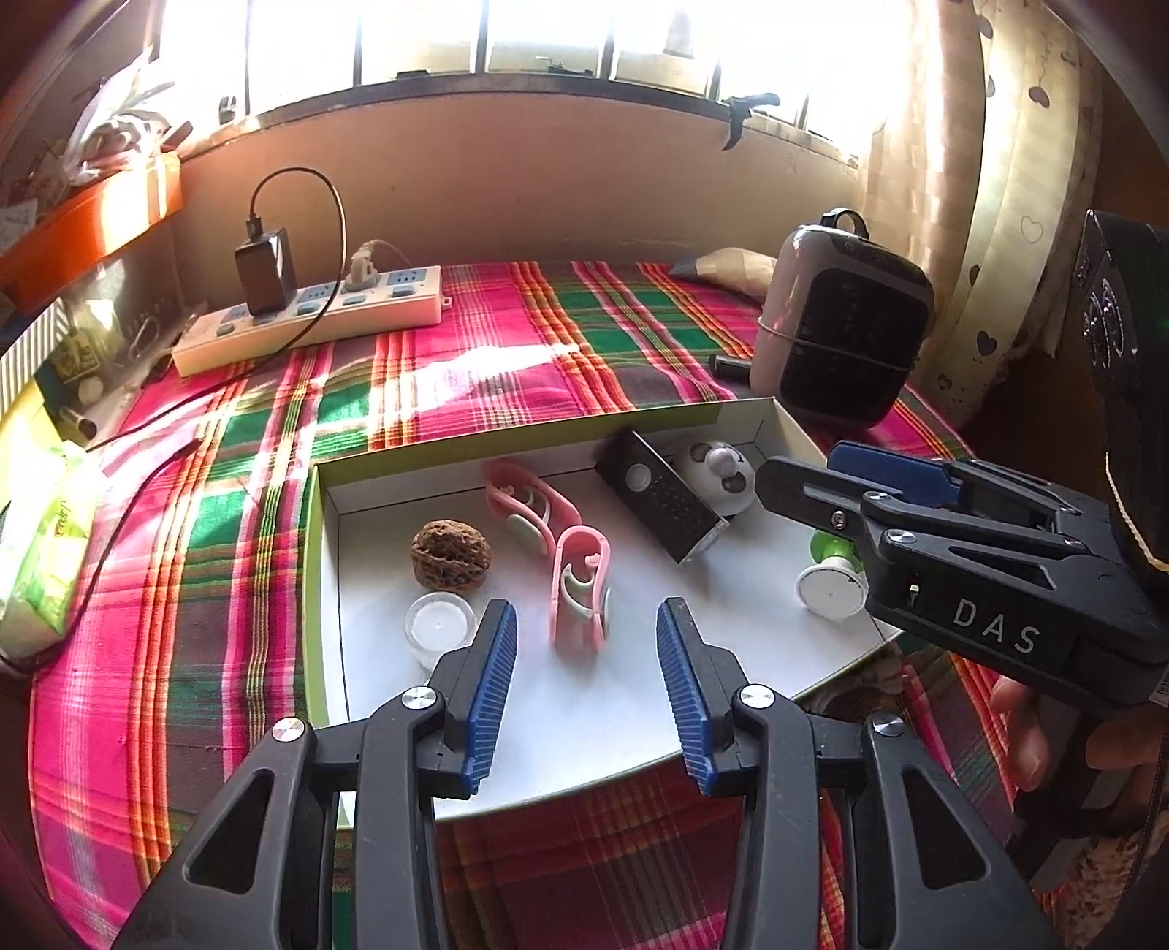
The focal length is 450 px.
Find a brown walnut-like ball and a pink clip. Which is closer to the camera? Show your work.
Brown walnut-like ball: pixel (448, 552), depth ~ 16.1 cm
Pink clip: pixel (582, 552), depth ~ 18.3 cm
Depths: 16.1 < 18.3
Closer: brown walnut-like ball
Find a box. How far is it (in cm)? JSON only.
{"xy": [582, 720], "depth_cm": 14.9}
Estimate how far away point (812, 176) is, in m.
0.45
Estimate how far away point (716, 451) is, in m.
0.21
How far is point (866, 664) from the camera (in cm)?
15.5
